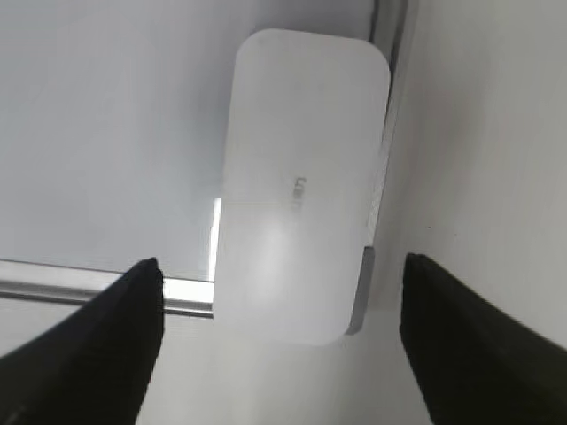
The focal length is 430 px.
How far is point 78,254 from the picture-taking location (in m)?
0.215

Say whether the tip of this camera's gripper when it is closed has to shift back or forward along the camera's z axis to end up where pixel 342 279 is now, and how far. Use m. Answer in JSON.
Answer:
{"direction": "forward", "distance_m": 0.073}

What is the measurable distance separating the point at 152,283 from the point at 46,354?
36mm

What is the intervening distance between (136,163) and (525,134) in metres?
0.188

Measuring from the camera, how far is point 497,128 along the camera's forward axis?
212mm

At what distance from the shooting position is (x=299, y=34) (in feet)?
0.590

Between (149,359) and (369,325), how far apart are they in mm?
152

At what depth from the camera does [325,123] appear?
0.187m

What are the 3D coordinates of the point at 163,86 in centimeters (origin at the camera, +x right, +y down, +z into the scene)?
(-5.6, -5.0, 19.9)

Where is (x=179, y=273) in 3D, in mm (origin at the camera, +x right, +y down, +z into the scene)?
(-53, 39, 219)

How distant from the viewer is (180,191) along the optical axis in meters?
0.210

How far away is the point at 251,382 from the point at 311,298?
0.256 feet

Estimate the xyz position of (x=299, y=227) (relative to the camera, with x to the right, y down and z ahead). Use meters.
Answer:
(0.006, 0.014, 0.194)

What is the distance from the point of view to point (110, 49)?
0.639 feet

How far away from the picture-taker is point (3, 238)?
0.213m

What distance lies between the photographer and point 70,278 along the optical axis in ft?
0.713

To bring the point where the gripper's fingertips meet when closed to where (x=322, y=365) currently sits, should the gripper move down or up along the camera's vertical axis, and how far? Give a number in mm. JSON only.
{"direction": "down", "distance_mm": 67}

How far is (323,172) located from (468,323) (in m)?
0.112

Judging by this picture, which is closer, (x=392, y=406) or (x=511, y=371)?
(x=511, y=371)

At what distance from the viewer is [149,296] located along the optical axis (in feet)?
0.346

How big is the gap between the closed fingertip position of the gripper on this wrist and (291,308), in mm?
83

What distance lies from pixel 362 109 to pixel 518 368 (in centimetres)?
13.2

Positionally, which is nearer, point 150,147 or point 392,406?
point 150,147

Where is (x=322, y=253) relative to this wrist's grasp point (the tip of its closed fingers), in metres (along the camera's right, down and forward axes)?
(0.018, 0.000, 0.074)

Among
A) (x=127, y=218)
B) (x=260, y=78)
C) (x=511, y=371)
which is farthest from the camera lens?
(x=127, y=218)

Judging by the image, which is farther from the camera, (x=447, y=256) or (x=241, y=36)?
(x=447, y=256)

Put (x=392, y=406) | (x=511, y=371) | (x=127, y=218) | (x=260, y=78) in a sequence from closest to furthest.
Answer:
1. (x=511, y=371)
2. (x=260, y=78)
3. (x=127, y=218)
4. (x=392, y=406)
